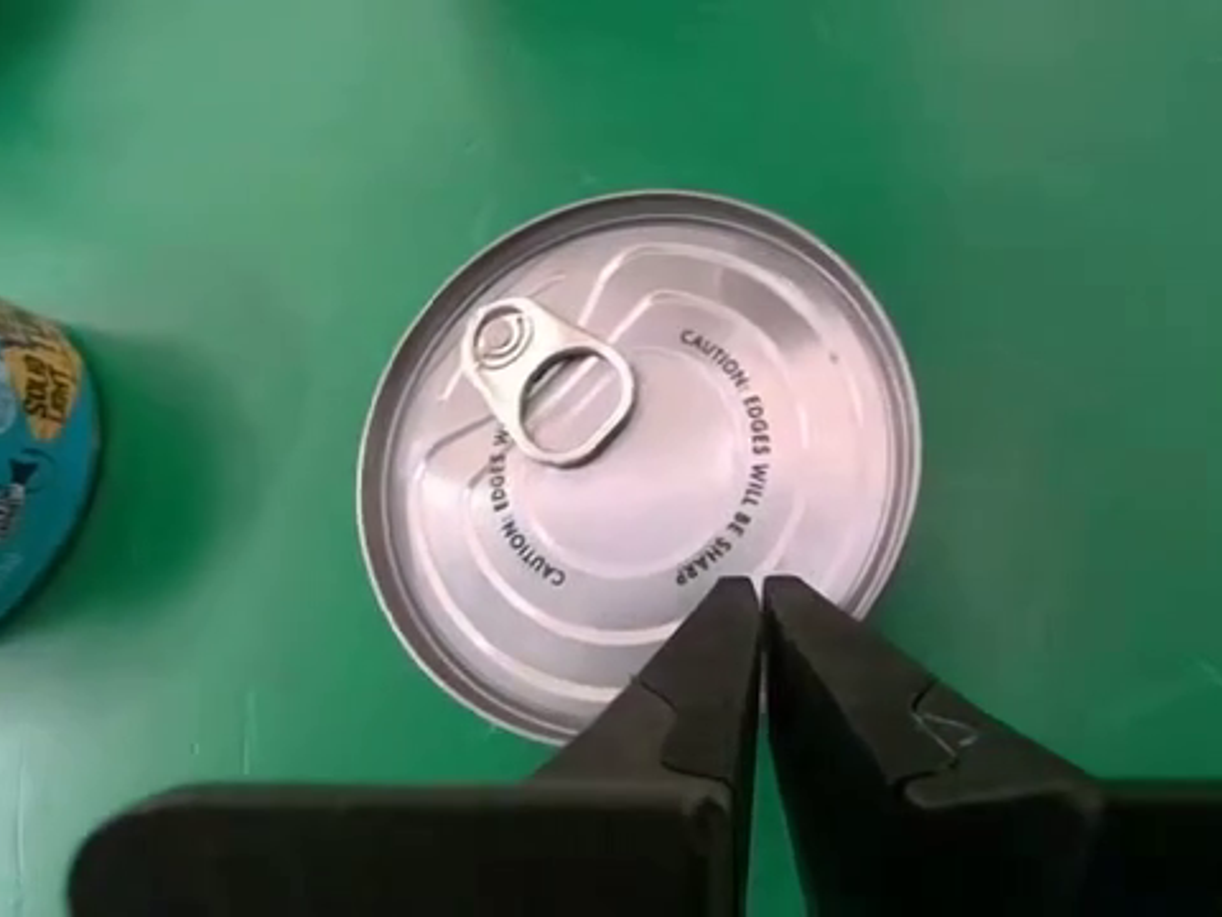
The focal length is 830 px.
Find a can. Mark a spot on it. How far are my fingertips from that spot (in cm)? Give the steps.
Where the fingertips would meet: at (761, 610), depth ≈ 11.0 cm
Can: at (640, 441), depth ≈ 11.9 cm
Forward = object depth - fingertip depth = 11.9 - 11.0 = 0.9 cm
Right of the fingertips ≈ -1.6 cm
Down from the fingertips ≈ -2.3 cm
Total distance = √(forward² + right² + down²) = √(0.9² + (-1.6)² + (-2.3)²) = 2.9 cm
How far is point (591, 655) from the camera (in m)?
0.114
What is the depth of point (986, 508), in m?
0.139
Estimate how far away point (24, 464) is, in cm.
16.4
